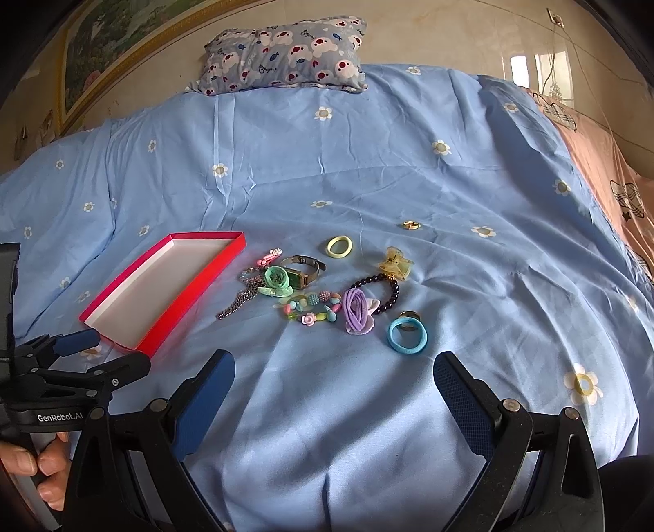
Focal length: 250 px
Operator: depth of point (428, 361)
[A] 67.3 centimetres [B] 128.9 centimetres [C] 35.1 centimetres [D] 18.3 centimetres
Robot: [D] 18.3 centimetres
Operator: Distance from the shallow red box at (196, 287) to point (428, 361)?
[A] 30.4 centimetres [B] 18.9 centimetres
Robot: [A] 30.4 centimetres
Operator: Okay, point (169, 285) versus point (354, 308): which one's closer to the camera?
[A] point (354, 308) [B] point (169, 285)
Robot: [A] point (354, 308)
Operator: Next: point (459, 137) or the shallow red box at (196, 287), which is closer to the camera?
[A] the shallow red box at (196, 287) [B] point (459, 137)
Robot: [A] the shallow red box at (196, 287)
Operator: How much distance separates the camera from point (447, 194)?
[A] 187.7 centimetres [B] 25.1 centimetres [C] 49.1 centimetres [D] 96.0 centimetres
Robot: [C] 49.1 centimetres
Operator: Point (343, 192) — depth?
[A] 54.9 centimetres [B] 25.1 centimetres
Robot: [A] 54.9 centimetres
